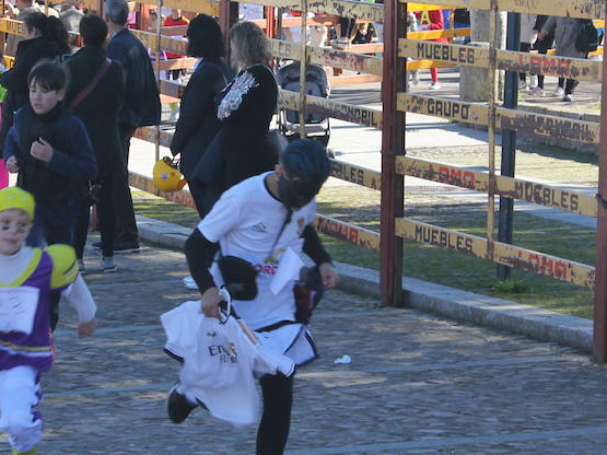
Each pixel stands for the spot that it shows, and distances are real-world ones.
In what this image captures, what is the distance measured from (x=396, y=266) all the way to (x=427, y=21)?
1491 cm

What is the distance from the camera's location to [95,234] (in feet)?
47.7

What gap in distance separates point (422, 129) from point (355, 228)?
859cm

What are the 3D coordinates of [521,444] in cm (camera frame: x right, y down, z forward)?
(96, 96, 820)

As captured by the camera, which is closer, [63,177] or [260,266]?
[260,266]

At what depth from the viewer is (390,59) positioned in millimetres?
11451

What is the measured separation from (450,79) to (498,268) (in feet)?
49.2

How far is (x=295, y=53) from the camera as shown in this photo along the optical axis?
1260 cm

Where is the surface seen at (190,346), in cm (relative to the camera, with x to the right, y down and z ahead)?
(-41, 43, 662)

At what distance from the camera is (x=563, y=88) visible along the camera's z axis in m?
23.5

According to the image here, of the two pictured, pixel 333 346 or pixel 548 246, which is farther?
pixel 548 246

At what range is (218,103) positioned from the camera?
35.6ft

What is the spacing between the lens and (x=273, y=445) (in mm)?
6681

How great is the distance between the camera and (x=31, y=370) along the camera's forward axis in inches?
255

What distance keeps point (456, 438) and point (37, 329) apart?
8.22 ft

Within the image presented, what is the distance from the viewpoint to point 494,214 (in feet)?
38.1

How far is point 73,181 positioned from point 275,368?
12.7 feet

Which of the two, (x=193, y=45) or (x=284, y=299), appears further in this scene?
(x=193, y=45)

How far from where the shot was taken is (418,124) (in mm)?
20900

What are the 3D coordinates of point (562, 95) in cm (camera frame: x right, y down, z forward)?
(332, -170, 2381)

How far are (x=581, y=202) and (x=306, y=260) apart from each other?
11.6ft

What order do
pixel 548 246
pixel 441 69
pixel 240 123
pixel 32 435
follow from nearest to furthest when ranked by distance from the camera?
pixel 32 435 < pixel 240 123 < pixel 548 246 < pixel 441 69

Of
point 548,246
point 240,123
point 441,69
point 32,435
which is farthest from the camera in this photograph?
point 441,69
